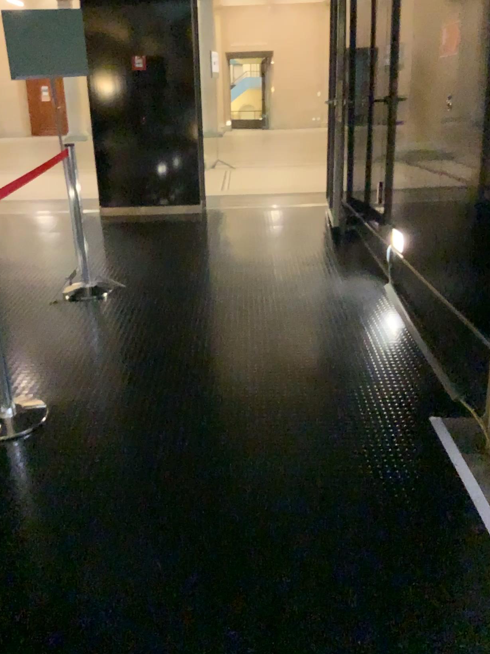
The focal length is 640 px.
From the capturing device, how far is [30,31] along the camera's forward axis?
3.85 m

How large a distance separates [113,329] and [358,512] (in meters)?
2.10

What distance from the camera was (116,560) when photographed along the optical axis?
210cm

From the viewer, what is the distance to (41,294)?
449cm

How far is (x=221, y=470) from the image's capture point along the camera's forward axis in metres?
2.55

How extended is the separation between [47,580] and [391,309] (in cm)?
271

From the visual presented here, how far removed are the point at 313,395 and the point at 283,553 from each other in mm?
1057

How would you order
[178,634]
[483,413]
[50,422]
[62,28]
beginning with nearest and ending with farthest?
1. [178,634]
2. [483,413]
3. [50,422]
4. [62,28]

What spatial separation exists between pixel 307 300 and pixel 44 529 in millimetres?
2477

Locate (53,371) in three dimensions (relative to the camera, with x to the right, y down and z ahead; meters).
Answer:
(-1.01, 0.24, 3.36)

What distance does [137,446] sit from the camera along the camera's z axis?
2714mm

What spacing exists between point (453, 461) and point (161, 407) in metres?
1.30

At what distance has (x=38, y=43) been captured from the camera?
387 cm

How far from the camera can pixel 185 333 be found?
12.6 ft

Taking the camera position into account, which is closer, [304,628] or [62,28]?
[304,628]

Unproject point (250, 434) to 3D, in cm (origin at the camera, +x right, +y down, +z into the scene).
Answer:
(2, 46, 279)

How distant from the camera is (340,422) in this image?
2.85 m

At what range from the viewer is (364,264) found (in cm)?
493

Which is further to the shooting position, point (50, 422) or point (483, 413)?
point (50, 422)

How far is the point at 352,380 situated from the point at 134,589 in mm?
1583

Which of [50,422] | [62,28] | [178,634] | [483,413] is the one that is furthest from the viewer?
[62,28]

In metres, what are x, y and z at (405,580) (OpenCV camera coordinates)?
(0.49, 0.78, 2.02)

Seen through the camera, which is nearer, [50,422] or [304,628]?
[304,628]
